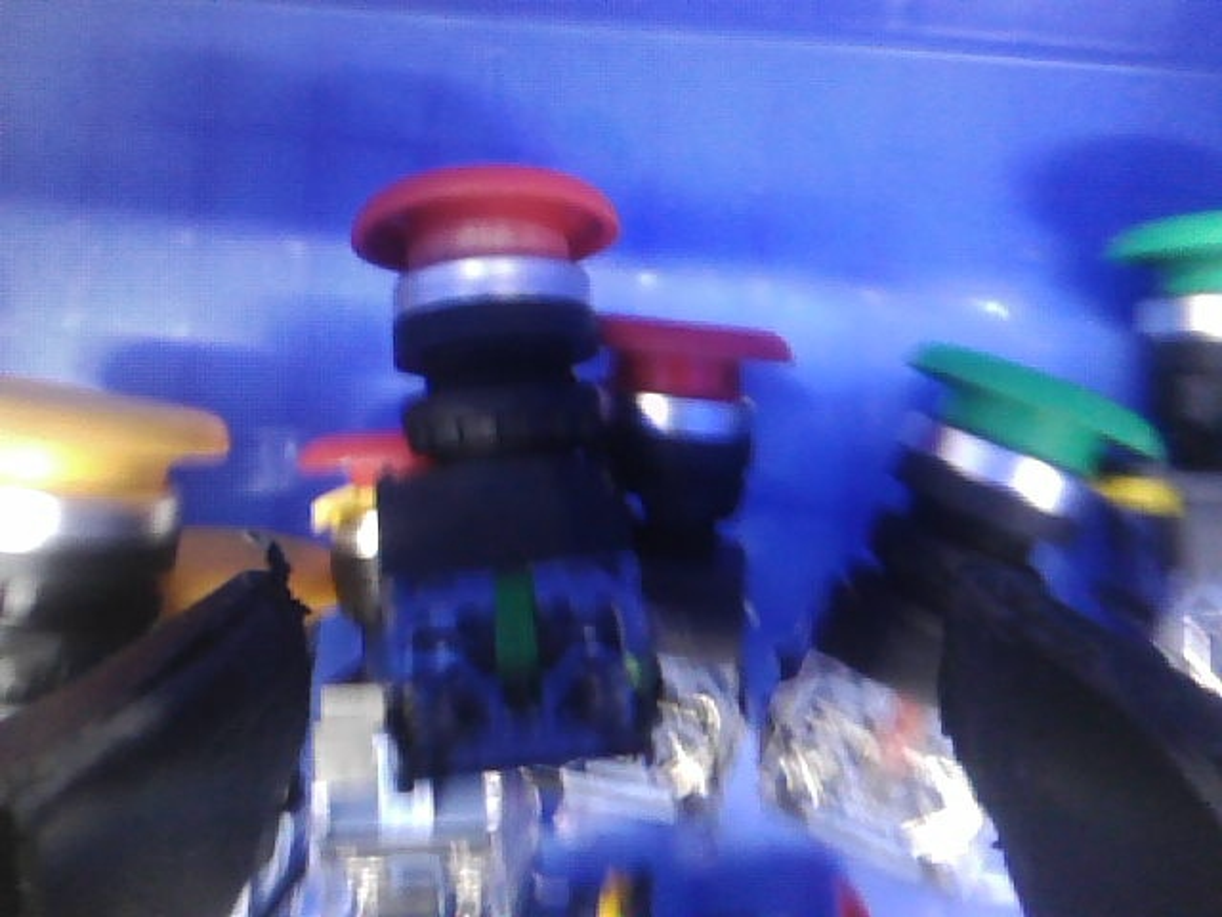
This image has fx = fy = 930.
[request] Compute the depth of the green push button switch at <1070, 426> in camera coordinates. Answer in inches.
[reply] 5.4 in.
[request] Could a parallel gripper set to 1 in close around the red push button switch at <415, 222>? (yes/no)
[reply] Yes.
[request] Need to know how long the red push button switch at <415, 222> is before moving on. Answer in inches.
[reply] 1.4 in.
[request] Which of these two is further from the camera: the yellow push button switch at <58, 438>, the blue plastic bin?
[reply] The blue plastic bin.
